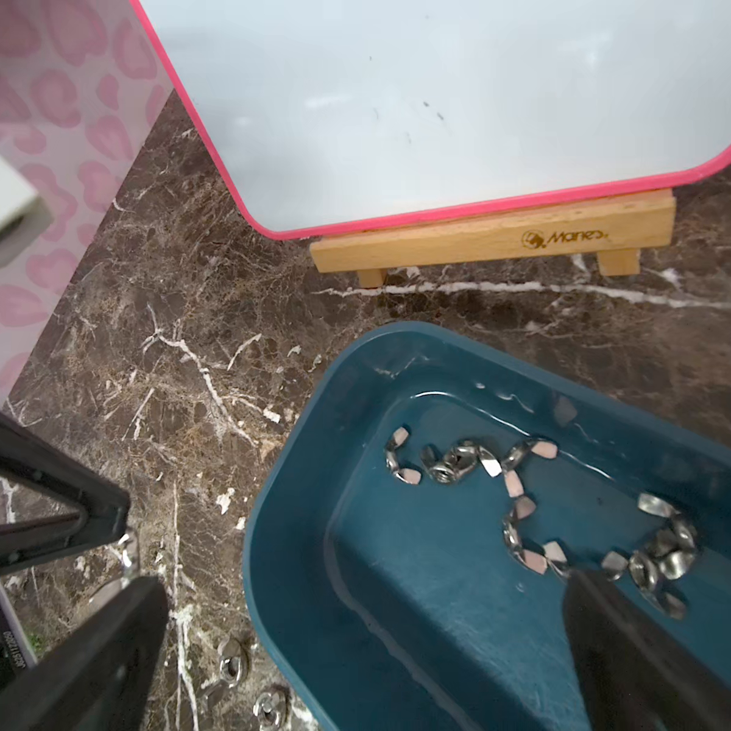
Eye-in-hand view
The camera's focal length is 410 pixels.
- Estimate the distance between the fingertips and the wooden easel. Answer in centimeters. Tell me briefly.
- 17.7 cm in a straight line.
